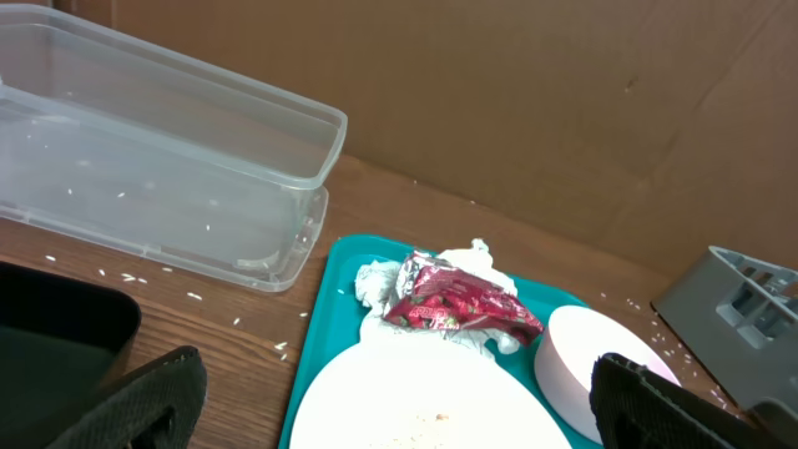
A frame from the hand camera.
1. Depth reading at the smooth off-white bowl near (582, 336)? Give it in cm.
~33.5cm.
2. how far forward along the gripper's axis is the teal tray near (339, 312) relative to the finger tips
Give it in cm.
~19.6cm.
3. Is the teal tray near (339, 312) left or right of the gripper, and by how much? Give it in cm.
Left: 5.0cm.
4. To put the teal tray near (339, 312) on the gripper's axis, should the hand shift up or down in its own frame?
Down.
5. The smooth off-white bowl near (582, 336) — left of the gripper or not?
No.
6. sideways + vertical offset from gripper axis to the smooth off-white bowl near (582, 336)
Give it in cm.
Right: 15.1cm, then down: 15.8cm.
